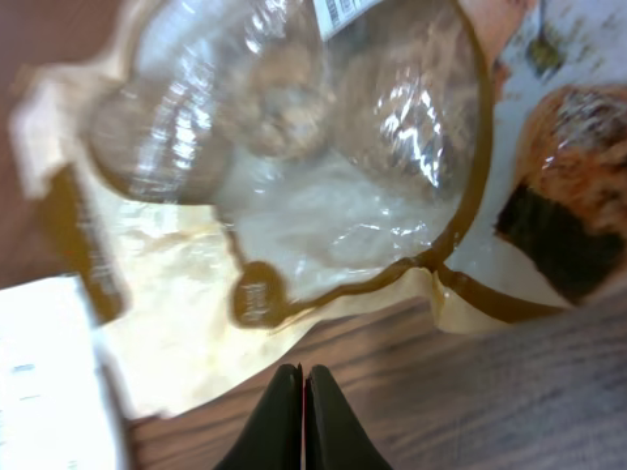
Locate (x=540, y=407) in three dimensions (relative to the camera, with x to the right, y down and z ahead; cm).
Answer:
(6.9, 5.3, 13.1)

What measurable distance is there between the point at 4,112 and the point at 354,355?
21.7 cm

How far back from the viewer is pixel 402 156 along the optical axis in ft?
0.432

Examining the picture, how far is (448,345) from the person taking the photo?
13.9cm

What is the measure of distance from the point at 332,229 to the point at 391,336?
0.138 ft

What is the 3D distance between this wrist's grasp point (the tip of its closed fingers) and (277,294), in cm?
6.8

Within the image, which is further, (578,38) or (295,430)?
(578,38)

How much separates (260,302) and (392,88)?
0.091m

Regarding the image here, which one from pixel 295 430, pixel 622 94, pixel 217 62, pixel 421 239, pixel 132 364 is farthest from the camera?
pixel 132 364

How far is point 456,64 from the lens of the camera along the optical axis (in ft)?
0.395

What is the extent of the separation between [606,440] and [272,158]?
136mm

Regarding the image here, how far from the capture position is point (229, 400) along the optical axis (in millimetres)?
182

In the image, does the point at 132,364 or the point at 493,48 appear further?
the point at 132,364

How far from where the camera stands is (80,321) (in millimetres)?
203

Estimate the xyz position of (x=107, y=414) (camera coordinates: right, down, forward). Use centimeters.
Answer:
(-10.1, 8.8, 20.4)

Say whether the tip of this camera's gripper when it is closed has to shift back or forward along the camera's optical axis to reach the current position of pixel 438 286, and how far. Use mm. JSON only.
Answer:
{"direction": "forward", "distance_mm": 40}

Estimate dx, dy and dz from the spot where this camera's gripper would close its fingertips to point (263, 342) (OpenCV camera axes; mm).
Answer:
(-17, 8, 73)

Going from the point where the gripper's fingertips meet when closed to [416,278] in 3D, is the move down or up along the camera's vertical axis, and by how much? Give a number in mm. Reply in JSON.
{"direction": "up", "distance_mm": 20}

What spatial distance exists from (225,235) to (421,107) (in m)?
0.087

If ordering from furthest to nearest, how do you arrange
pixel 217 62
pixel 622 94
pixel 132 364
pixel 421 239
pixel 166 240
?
pixel 132 364
pixel 166 240
pixel 217 62
pixel 421 239
pixel 622 94

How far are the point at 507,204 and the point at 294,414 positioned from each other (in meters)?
0.086

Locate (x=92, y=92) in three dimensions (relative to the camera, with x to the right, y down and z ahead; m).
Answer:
(-0.101, -0.065, 0.188)

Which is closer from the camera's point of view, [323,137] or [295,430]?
[295,430]

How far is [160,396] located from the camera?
197 millimetres

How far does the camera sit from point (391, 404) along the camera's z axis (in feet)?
0.494

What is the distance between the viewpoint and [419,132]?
0.128 meters

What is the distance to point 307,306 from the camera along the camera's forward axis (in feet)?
0.515
